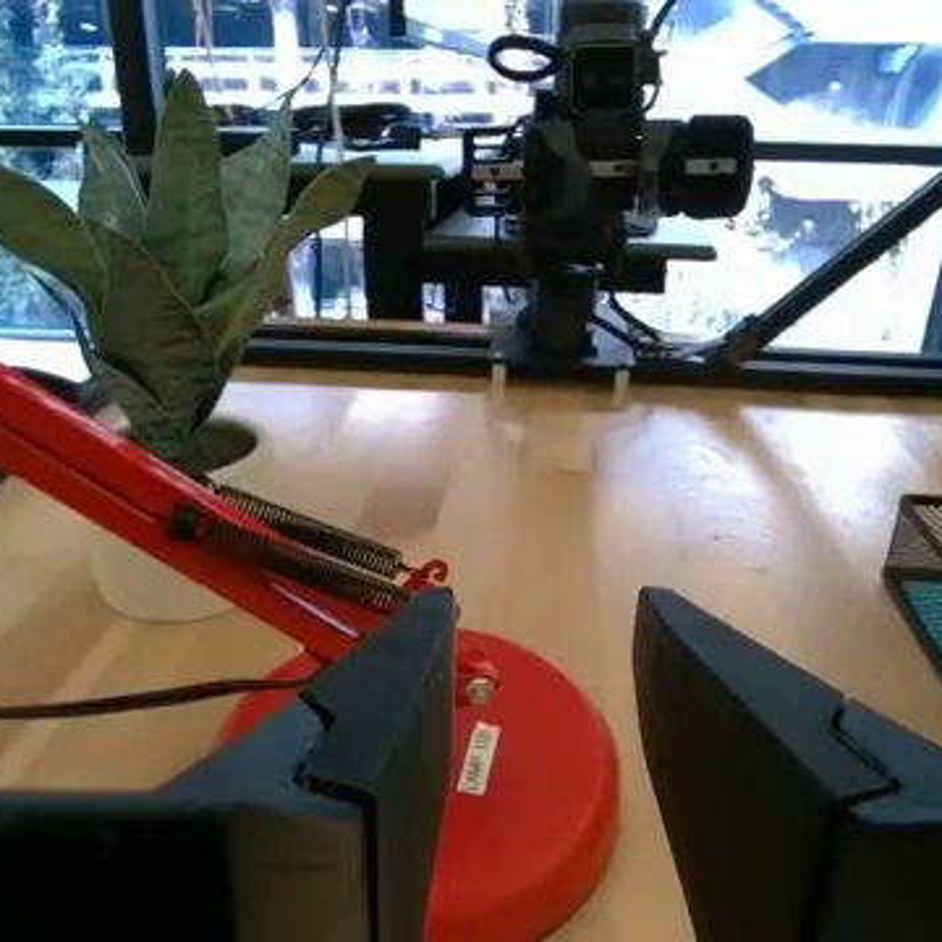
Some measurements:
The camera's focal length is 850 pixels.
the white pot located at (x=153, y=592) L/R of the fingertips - left
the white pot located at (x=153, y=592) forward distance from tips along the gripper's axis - 10.4 inches
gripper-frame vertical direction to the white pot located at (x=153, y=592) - down
